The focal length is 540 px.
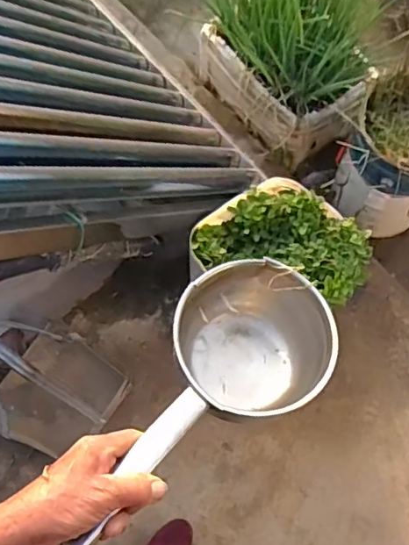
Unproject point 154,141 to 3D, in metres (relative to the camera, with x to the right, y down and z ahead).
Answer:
(-0.116, -0.292, 1.278)

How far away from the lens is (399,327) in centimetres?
134.7

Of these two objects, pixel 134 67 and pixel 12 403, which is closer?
pixel 12 403

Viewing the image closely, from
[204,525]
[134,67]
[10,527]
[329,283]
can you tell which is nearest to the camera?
[10,527]

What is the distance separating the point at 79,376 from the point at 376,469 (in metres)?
0.72

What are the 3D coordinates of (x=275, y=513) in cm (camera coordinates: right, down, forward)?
(16.0, 54.7, 118.2)

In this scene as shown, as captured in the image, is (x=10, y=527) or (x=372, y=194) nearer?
(x=10, y=527)

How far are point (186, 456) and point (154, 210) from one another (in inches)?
22.09

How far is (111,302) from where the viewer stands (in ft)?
4.44

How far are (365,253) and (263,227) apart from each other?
205 millimetres

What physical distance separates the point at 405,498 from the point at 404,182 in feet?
2.37

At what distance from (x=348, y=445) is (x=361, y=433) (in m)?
0.04

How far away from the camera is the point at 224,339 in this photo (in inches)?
24.09

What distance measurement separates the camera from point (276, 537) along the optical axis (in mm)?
1162

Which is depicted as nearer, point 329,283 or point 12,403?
point 329,283

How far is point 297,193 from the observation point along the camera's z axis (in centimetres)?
113.8

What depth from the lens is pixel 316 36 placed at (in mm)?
1362

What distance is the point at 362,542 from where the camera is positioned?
115.5 cm

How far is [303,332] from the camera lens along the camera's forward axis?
57.6 centimetres

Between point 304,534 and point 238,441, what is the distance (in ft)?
0.82

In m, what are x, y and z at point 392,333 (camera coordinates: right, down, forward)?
(0.463, 0.156, 1.340)

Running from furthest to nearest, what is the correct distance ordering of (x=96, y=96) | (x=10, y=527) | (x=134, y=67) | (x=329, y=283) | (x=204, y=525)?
(x=134, y=67) → (x=96, y=96) → (x=204, y=525) → (x=329, y=283) → (x=10, y=527)

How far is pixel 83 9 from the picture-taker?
5.114 feet
